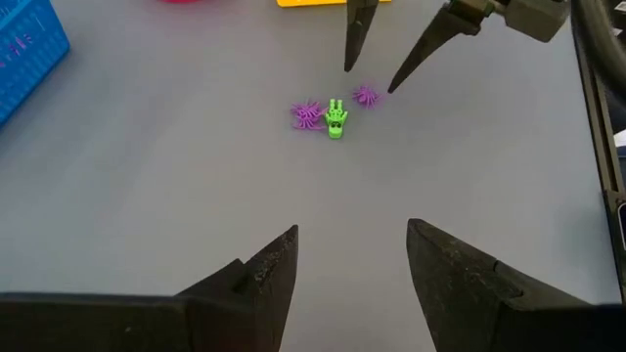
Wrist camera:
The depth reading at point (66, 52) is 27.5 centimetres.
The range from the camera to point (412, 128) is 27.9 centimetres.
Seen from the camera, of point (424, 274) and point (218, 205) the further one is point (218, 205).
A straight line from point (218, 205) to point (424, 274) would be 18.0 centimetres long.
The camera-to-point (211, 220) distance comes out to 23.2 centimetres.
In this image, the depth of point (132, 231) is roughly 22.4 centimetres.
